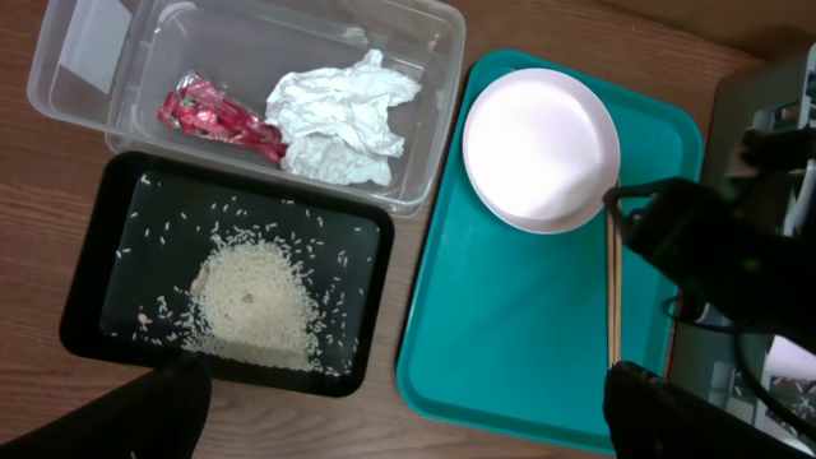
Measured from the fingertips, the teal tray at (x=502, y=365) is 0.395 meters away.
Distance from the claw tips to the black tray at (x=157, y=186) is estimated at 0.408 meters.
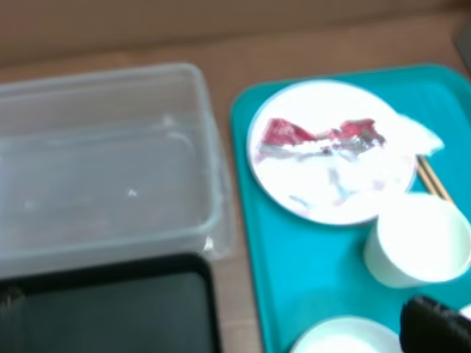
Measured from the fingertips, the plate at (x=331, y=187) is 0.363 meters away.
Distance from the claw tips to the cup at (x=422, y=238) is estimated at 0.306 meters.
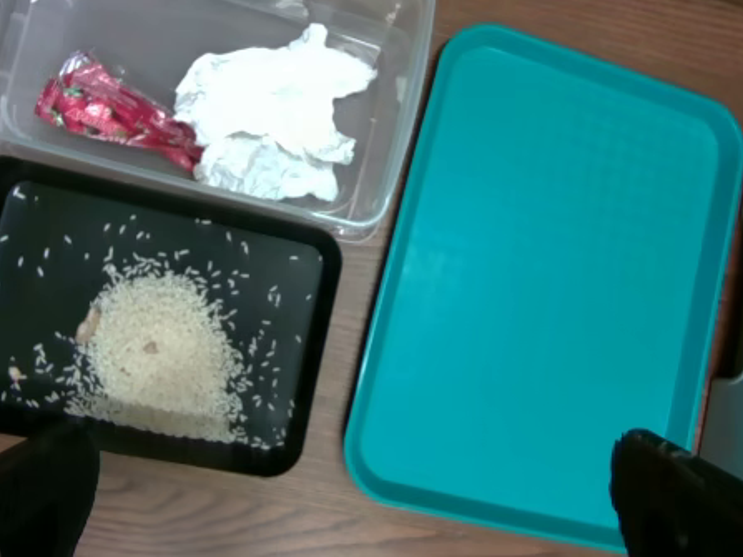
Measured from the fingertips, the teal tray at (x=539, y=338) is 0.410 meters away.
